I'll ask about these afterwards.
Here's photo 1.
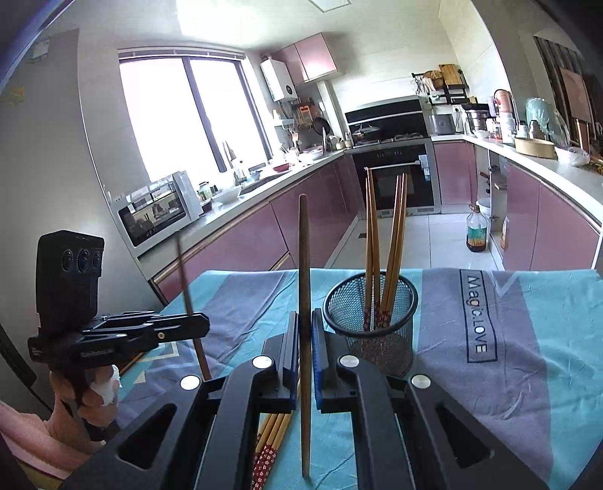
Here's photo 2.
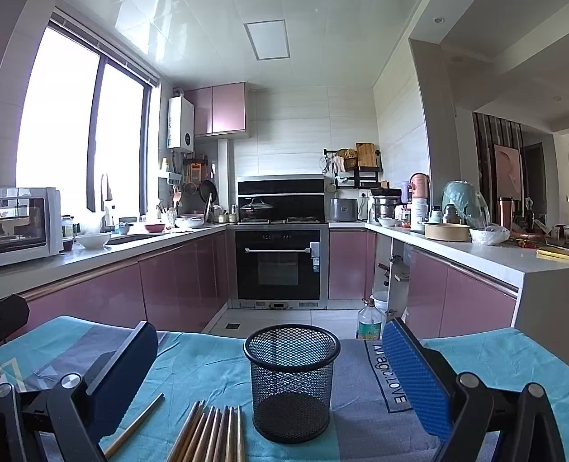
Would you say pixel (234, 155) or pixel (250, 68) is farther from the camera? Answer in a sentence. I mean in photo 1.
Between pixel (234, 155) and pixel (250, 68), the greater distance from the camera belongs to pixel (250, 68).
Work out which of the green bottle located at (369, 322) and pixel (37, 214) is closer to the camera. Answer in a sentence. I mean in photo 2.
Between the green bottle located at (369, 322) and pixel (37, 214), the one that comes first in depth is pixel (37, 214).
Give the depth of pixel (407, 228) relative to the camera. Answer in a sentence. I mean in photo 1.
The estimated depth of pixel (407, 228) from the camera is 1.98 m.
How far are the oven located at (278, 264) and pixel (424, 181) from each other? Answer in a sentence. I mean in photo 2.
The straight-line distance between the oven located at (278, 264) and pixel (424, 181) is 1.39 m.
